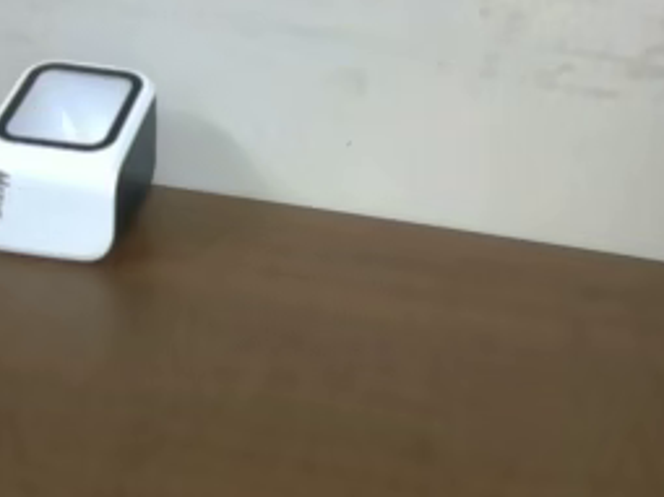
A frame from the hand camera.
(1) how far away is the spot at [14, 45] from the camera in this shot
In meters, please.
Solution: 0.634 m
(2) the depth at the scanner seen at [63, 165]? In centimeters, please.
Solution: 51.6 cm
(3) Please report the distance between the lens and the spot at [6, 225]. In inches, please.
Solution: 20.8 in
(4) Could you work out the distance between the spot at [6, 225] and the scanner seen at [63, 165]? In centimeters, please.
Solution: 5.3 cm
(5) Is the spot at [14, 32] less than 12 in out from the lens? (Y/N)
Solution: N
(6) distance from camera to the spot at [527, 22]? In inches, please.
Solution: 22.4 in
